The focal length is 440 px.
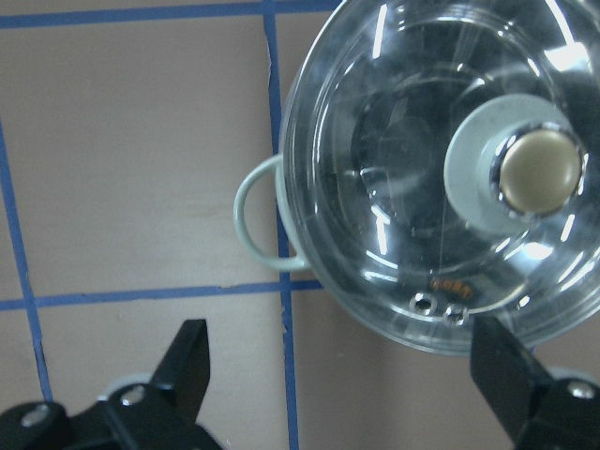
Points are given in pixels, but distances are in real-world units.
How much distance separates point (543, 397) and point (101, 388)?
0.433 meters

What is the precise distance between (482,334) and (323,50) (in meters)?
0.180

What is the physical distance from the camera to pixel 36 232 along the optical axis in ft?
1.294

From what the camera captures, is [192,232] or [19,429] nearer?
[19,429]

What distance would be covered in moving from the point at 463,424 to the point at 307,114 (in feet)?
1.221

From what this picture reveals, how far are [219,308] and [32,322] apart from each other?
17.7 centimetres

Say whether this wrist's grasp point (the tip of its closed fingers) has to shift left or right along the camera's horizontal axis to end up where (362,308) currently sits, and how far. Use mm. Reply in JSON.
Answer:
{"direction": "right", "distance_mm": 23}

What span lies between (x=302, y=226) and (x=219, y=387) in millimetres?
250

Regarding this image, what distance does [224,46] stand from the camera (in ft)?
1.205

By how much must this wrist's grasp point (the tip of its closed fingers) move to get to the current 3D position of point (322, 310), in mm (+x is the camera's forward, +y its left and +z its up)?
(263, -3, -45)

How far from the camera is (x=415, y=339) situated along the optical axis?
0.911ft

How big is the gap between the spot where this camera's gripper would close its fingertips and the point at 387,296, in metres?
0.132

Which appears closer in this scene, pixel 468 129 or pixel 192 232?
pixel 468 129

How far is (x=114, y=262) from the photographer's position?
403mm

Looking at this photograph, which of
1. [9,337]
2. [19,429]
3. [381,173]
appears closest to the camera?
[19,429]

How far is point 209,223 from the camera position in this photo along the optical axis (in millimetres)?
400

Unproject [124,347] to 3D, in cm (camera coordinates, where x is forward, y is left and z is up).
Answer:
(42.2, 17.7, -11.9)

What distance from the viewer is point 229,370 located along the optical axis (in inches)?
16.99

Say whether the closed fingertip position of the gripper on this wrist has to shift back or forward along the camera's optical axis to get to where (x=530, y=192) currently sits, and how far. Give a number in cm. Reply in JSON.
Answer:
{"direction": "forward", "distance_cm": 4.4}

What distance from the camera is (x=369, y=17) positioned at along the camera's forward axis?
0.827 feet

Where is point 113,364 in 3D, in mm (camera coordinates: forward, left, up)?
(425, 188, -137)

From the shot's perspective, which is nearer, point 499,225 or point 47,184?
point 499,225

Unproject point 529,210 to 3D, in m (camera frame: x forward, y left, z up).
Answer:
(0.205, -0.103, 0.006)

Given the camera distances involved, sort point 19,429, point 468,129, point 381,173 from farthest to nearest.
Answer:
point 381,173 > point 468,129 > point 19,429

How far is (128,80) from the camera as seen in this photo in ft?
1.215

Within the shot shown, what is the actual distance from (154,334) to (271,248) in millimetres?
141

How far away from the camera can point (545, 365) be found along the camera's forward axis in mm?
443
